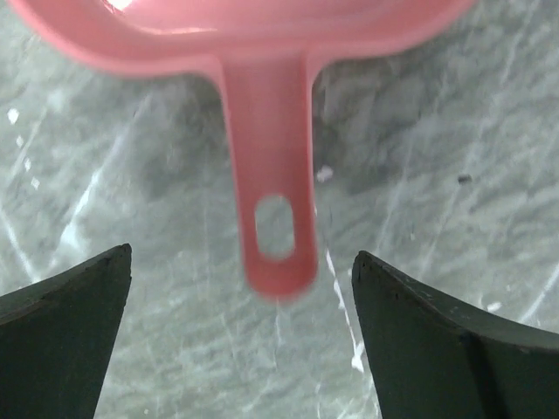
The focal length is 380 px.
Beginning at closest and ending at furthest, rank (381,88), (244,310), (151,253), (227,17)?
1. (227,17)
2. (381,88)
3. (151,253)
4. (244,310)

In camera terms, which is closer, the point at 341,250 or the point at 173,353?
the point at 341,250

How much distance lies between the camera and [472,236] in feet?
0.648

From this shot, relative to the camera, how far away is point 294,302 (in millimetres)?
210

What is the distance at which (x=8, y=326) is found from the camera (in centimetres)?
7.2

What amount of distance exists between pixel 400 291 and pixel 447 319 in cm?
2.0

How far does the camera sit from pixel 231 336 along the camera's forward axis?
0.220 m

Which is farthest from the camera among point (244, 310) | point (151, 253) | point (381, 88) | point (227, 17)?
point (244, 310)

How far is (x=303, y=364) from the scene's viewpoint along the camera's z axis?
0.241 m

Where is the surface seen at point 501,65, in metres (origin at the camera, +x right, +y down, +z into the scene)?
(0.086, -0.056, 0.152)

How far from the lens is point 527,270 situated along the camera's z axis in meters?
0.215

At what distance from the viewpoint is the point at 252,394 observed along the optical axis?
0.830 ft

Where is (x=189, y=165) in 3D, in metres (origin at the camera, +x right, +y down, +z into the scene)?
(-0.039, -0.019, 0.159)

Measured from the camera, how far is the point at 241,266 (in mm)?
192

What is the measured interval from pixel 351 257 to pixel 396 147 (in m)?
0.061

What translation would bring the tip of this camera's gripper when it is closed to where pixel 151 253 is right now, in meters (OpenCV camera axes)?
(-0.048, 0.003, 0.033)

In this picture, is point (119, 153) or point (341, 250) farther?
point (341, 250)

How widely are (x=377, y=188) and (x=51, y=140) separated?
0.141 meters

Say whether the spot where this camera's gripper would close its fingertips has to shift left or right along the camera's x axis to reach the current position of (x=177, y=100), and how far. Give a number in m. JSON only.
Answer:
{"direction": "left", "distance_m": 0.024}

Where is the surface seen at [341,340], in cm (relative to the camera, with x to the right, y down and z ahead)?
(3.7, 7.9, 23.1)

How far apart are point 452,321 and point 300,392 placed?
0.668 ft

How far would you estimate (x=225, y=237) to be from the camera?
0.181 metres

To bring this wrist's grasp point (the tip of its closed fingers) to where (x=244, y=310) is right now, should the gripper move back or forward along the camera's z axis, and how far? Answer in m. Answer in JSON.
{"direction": "forward", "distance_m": 0.060}

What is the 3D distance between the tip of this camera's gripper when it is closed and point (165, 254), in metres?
0.053

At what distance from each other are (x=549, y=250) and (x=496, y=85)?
0.106 m

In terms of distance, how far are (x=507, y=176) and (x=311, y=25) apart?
0.116 meters

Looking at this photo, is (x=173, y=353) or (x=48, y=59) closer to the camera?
(x=48, y=59)
